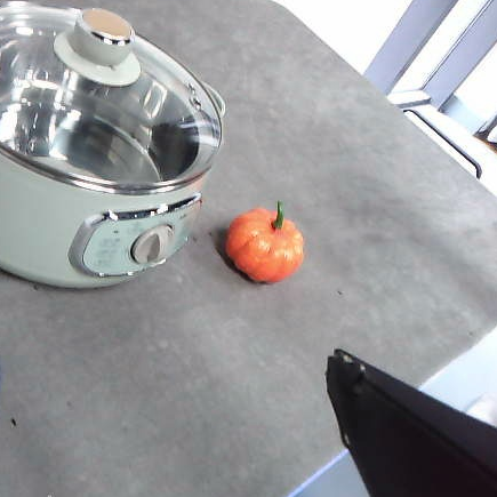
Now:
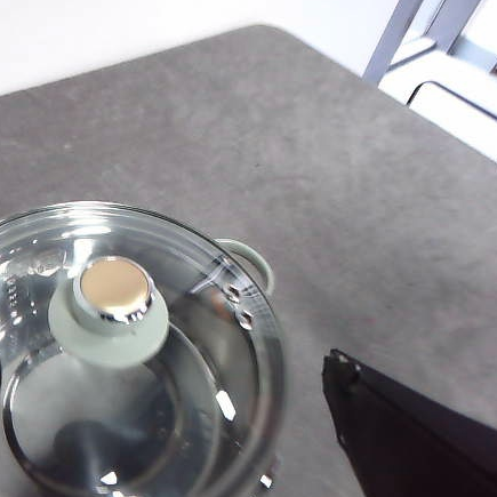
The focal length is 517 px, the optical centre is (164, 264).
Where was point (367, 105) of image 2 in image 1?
[341, 77]
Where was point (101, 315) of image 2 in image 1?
[94, 34]
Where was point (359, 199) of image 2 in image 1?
[315, 134]
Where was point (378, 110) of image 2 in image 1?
[350, 83]
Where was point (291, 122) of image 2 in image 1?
[275, 70]
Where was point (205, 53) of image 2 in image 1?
[214, 4]
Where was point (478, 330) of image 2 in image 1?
[385, 240]
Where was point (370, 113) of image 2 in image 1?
[343, 84]
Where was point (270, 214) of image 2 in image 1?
[239, 121]
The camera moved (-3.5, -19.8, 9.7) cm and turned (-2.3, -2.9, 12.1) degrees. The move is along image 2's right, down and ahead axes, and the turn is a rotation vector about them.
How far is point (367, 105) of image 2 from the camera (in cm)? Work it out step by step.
Match in image 1: (341, 77)
Lens distortion: small
Corrected for the turn = (341, 77) rotated by (2.3, 2.9, -12.1) degrees = (327, 13)
Parallax in y = 13 - 105 = -92 px
Pixels from centre = 13 - 264 = -251 px
Depth = (focal length * move down - pixels from centre * move ahead) / parallax = (517 * (-19.8) - (-251) * 9.7) / (-92) = (-10236.6 - (-2434.7)) / (-92) = -7801.9 / (-92) = 84.8 cm
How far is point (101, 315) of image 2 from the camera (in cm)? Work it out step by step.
Match in image 1: (94, 34)
Lens distortion: small
Corrected for the turn = (94, 34) rotated by (2.3, 2.9, -12.1) degrees = (70, 28)
Parallax in y = 28 - 315 = -287 px
Pixels from centre = 28 - 264 = -236 px
Depth = (focal length * move down - pixels from centre * move ahead) / parallax = (517 * (-19.8) - (-236) * 9.7) / (-287) = (-10236.6 - (-2289.2)) / (-287) = -7947.4 / (-287) = 27.7 cm
